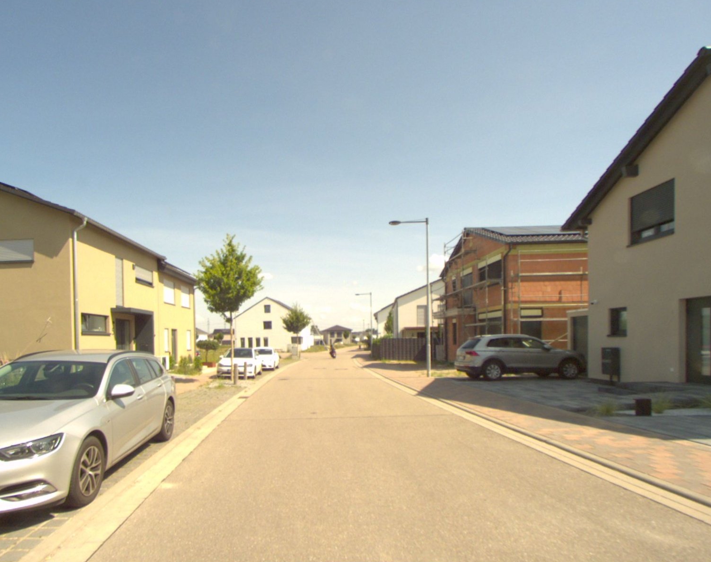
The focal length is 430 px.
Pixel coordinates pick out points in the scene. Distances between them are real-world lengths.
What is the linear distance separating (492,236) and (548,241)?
2978 mm

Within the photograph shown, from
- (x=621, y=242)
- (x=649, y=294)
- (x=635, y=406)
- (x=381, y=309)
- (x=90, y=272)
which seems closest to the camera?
(x=635, y=406)

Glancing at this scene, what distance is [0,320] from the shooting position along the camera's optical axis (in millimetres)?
13860

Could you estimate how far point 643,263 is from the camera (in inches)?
531

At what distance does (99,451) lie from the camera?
153 inches

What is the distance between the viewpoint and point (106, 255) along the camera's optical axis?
17.1 m

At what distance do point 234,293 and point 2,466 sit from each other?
13474 mm

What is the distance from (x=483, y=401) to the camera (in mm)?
11338

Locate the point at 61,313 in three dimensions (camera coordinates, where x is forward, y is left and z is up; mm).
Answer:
(14084, 10578, -1109)

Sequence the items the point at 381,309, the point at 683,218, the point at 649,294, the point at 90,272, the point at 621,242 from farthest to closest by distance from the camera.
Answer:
the point at 381,309, the point at 90,272, the point at 621,242, the point at 649,294, the point at 683,218

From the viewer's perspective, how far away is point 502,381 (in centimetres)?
1638

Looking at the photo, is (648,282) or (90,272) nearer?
(648,282)

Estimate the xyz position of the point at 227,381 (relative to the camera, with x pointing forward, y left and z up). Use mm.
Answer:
(18251, 5775, -4474)

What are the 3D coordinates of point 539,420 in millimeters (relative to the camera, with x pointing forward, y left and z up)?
(8534, -3415, -2705)

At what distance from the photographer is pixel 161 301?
22985mm

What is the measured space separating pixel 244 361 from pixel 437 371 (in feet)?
30.5

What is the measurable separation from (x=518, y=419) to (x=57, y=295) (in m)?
15.0

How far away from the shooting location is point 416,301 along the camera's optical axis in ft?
147

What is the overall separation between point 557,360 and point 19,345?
63.0 feet

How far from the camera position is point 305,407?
11071 millimetres

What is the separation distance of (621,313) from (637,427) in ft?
24.4

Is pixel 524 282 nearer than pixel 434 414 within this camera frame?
No
